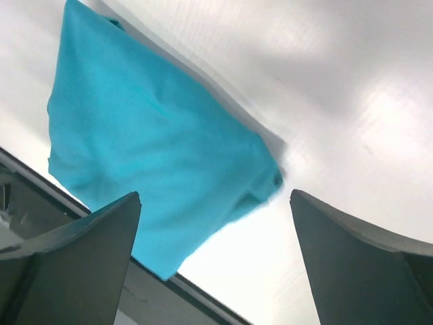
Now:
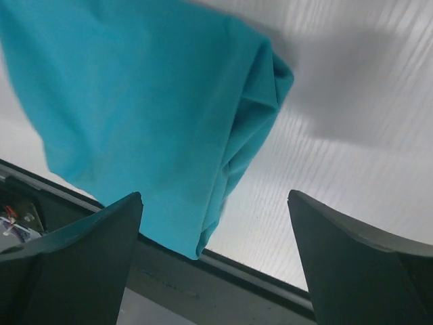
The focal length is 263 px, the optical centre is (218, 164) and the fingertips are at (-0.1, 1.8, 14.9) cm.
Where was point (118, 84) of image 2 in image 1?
[151, 142]
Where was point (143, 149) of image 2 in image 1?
[153, 194]
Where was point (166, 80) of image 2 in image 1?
[192, 157]
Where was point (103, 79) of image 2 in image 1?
[137, 132]
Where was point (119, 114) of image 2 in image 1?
[142, 162]
